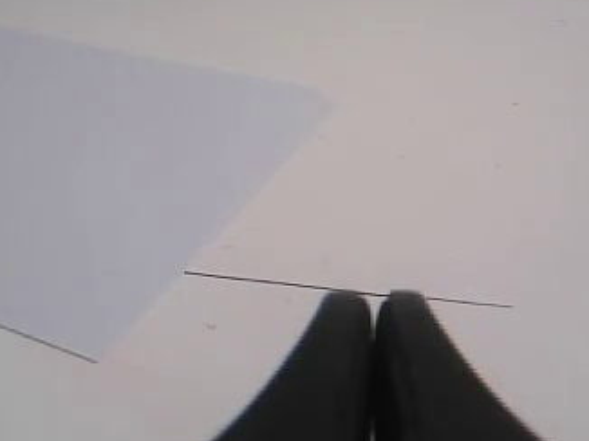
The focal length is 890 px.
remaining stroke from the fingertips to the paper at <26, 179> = 31cm
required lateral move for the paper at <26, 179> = Left
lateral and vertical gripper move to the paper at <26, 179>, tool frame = Left by 16cm and down by 9cm
